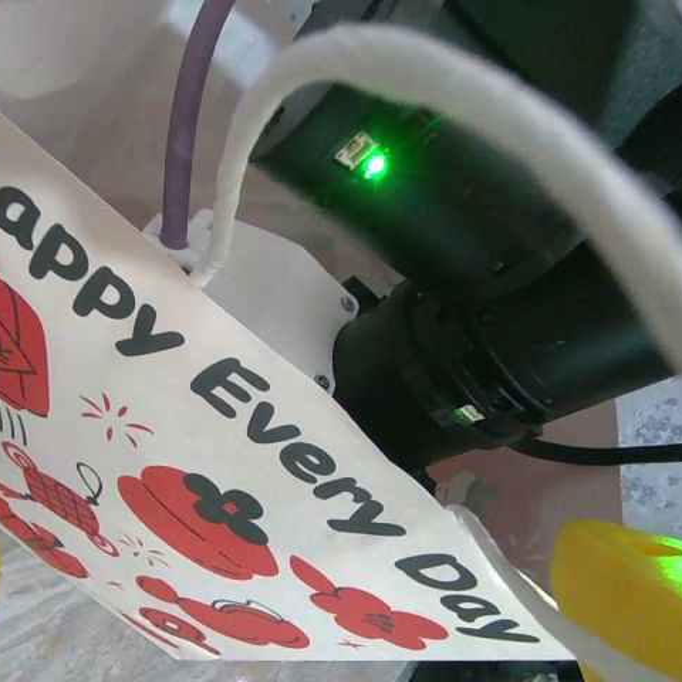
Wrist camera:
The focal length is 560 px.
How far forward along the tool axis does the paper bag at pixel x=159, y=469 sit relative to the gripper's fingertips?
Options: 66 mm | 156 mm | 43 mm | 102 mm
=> 66 mm
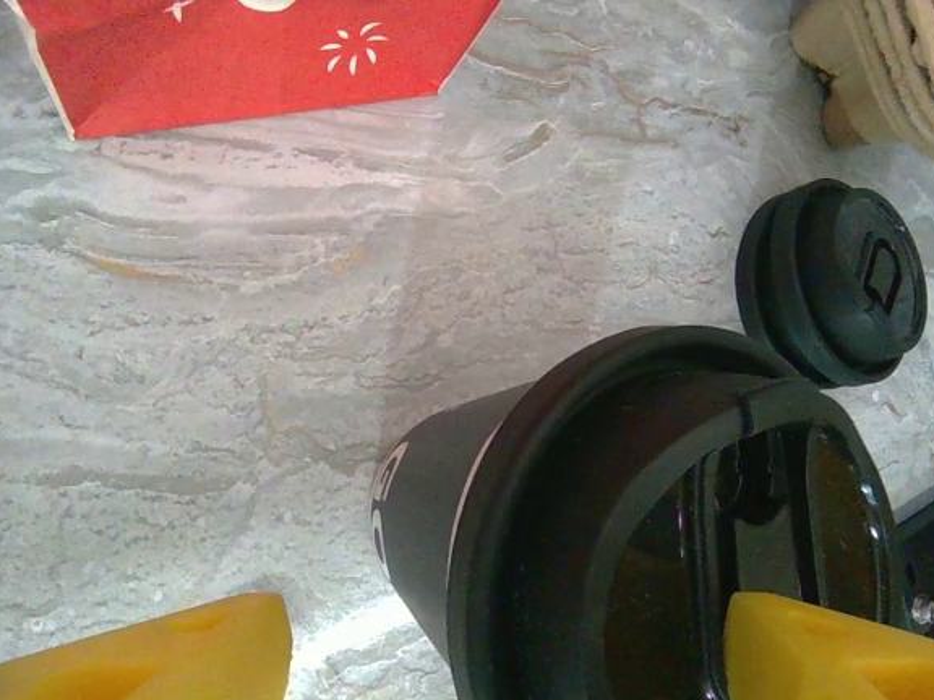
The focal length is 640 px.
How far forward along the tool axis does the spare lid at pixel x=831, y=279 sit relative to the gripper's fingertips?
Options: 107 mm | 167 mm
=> 167 mm
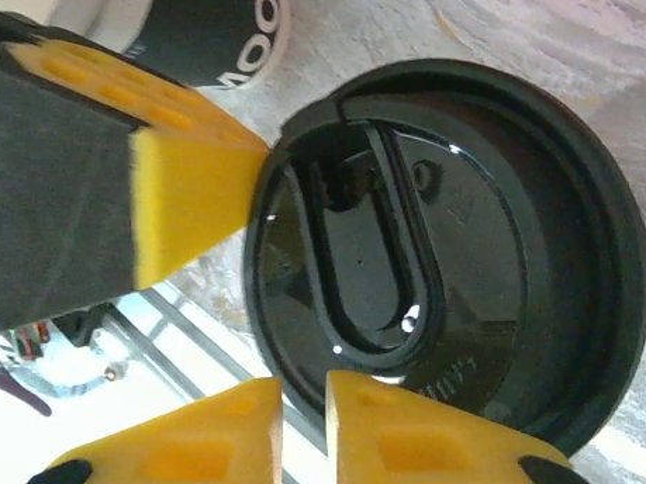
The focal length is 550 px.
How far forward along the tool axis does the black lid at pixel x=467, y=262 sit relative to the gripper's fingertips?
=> 11 mm
